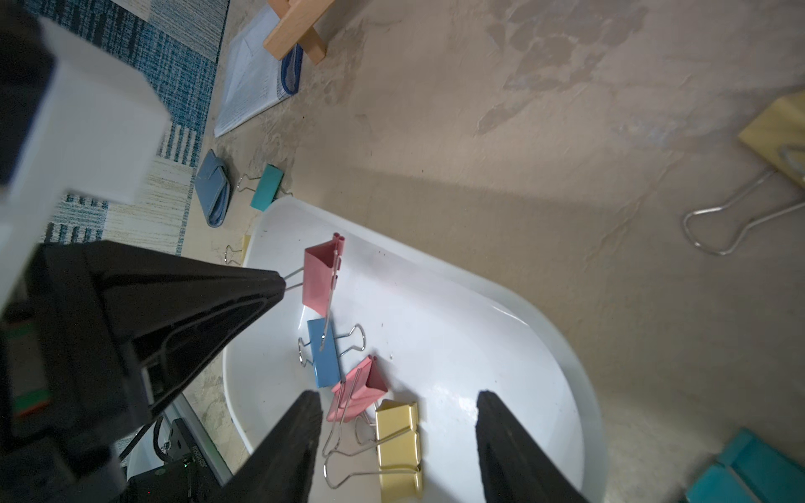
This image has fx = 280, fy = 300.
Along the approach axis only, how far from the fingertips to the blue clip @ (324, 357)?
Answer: 10.9 cm
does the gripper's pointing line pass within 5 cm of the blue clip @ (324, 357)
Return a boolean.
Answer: False
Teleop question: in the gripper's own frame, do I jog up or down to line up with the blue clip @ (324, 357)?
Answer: Down
